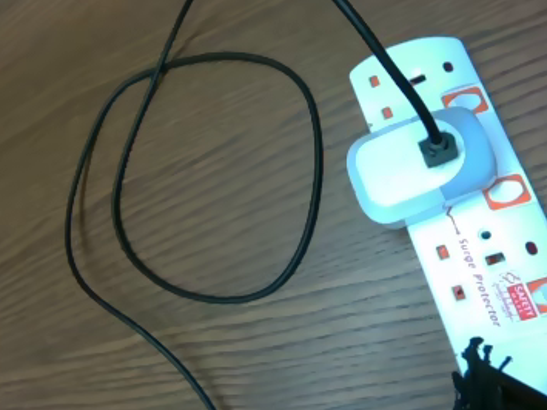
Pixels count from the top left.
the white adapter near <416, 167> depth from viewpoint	25.9 centimeters.
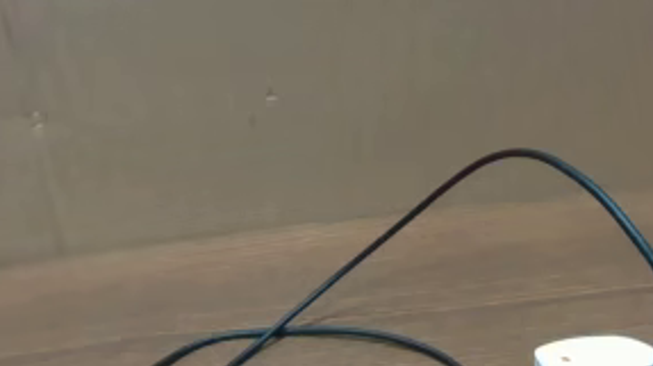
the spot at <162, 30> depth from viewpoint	58.0 centimeters.
